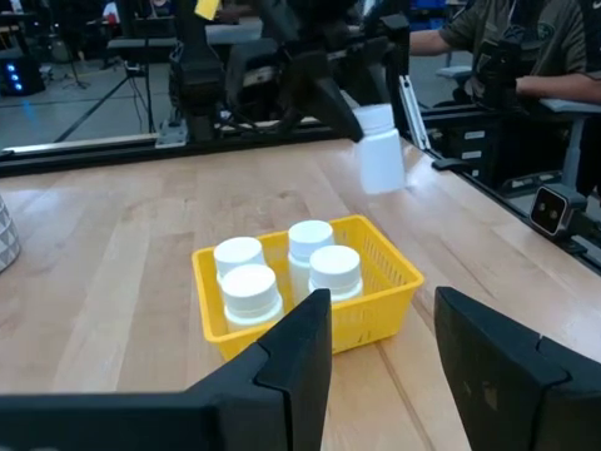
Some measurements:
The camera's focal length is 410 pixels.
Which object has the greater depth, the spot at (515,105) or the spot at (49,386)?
the spot at (515,105)
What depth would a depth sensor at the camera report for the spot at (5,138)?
284.3cm
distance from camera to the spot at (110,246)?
46.6cm
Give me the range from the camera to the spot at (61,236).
49.1cm
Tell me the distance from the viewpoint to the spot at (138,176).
64.7cm
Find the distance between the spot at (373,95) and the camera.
35.1cm
